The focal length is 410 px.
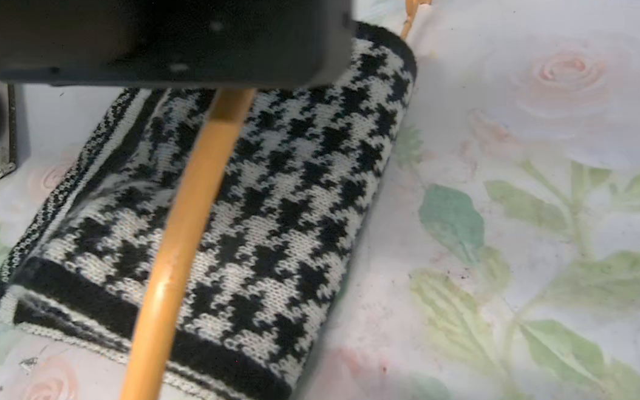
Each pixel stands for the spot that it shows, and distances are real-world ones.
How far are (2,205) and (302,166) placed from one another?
0.278 metres

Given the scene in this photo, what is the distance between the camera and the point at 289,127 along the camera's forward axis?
0.760 ft

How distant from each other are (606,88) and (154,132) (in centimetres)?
26.9

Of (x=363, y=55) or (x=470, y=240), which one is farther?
(x=363, y=55)

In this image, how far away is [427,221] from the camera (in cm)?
23.8

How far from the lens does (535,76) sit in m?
0.284

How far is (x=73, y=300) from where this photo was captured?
0.160 metres

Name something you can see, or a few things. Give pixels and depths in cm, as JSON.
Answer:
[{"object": "scarf", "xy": [278, 207], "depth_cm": 20.6}]

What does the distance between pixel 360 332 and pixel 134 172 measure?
13.6 centimetres

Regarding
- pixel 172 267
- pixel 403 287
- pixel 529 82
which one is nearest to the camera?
pixel 172 267

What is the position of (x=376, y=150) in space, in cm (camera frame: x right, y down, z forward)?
(3.2, -2.6, 24.3)

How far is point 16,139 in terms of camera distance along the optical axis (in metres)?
0.375

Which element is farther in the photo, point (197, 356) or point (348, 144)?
point (348, 144)

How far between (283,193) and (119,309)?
0.301 feet

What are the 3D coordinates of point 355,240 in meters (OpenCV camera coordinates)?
(0.020, 0.023, 0.241)

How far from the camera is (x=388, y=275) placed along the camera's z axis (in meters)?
0.223

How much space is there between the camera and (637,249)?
0.207m

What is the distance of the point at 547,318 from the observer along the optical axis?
0.642 ft
